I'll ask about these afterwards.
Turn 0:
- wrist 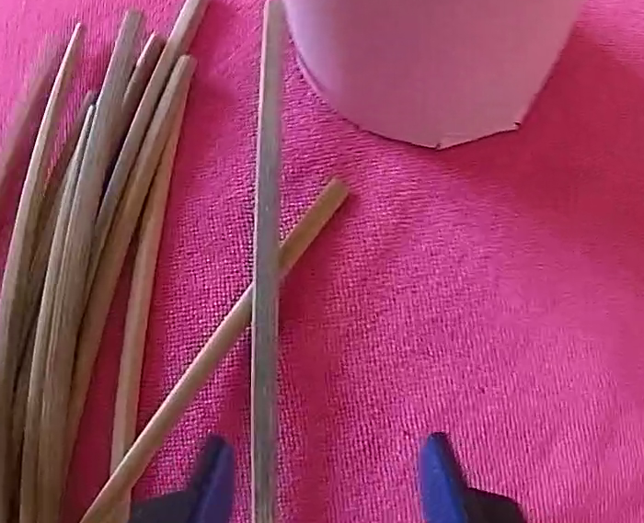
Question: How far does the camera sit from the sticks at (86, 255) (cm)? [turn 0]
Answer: The camera's distance to the sticks at (86, 255) comes out to 14.0 cm.

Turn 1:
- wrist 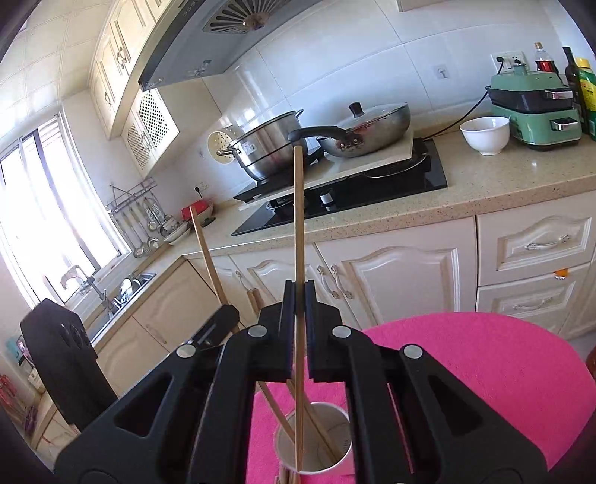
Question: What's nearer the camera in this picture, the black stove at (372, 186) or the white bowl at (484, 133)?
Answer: Of the black stove at (372, 186) and the white bowl at (484, 133), the shallower in depth is the white bowl.

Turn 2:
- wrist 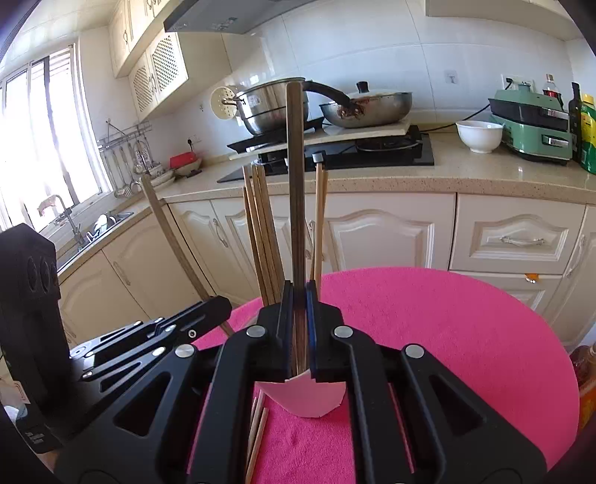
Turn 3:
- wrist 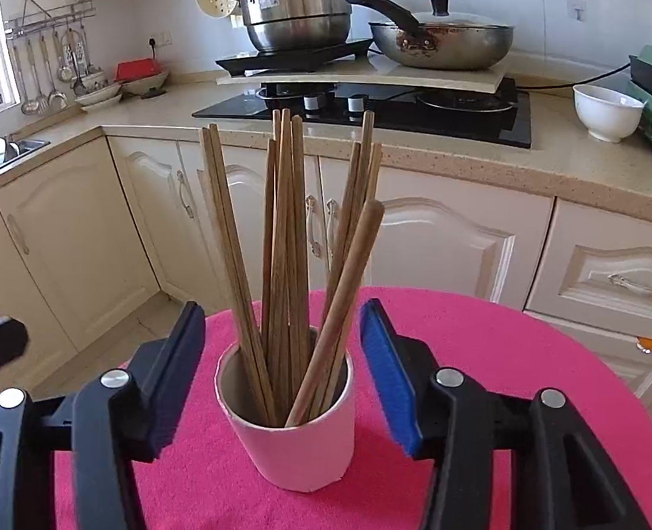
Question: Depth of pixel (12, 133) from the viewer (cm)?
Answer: Pixel (12, 133) sits 103.1 cm from the camera.

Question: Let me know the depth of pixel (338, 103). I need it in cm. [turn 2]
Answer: The camera sees pixel (338, 103) at a depth of 53.4 cm.

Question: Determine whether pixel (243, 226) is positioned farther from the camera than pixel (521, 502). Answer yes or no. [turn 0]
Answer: yes

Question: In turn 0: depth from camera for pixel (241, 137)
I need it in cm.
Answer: The camera sees pixel (241, 137) at a depth of 15.3 cm.

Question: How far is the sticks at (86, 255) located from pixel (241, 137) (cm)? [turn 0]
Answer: Pixel (241, 137) lies at a distance from the sticks at (86, 255) of about 5.3 cm.

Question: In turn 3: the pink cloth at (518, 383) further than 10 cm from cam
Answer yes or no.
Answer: yes

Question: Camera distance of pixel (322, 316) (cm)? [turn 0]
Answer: The photo places pixel (322, 316) at a depth of 14.0 cm.

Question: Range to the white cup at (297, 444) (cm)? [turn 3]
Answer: The distance from the camera to the white cup at (297, 444) is 18.2 cm.

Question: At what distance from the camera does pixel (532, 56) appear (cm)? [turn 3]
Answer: The camera's distance to pixel (532, 56) comes out to 74.6 cm.

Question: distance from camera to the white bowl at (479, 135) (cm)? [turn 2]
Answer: In camera coordinates, the white bowl at (479, 135) has a depth of 42.3 cm.

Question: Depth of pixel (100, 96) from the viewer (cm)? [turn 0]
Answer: Pixel (100, 96) sits 15.2 cm from the camera.

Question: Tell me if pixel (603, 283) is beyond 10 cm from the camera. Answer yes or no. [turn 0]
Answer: yes

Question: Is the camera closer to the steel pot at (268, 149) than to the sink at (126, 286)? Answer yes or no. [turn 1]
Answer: yes

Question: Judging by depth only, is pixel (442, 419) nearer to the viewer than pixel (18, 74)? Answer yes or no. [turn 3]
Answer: yes

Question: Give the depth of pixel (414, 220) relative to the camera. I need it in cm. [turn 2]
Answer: Measured from the camera, pixel (414, 220) is 48.0 cm away.

